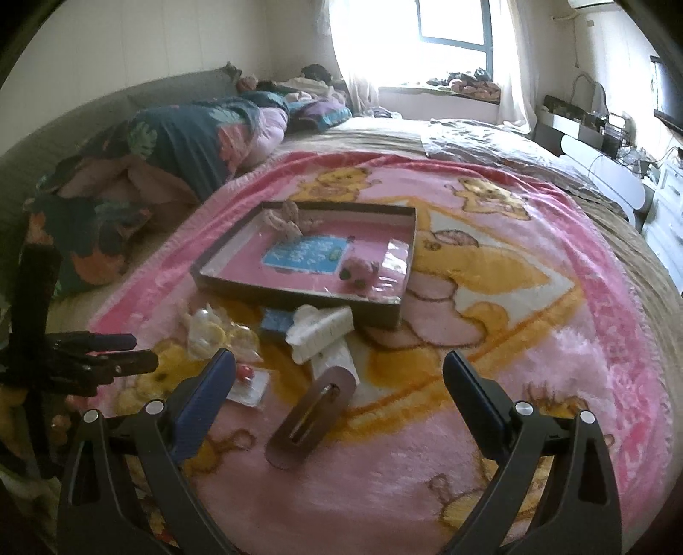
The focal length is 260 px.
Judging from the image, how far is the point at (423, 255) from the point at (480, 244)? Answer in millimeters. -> The estimated distance from the point at (480, 244) to the point at (423, 255) is 108mm.
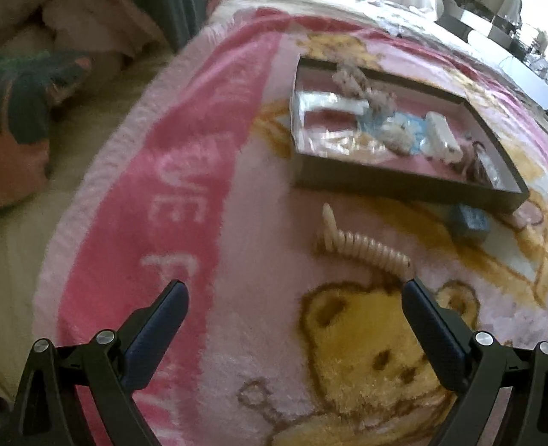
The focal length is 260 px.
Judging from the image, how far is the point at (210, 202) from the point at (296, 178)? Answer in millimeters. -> The estimated distance from the point at (296, 178) to the point at (210, 202) is 75mm.
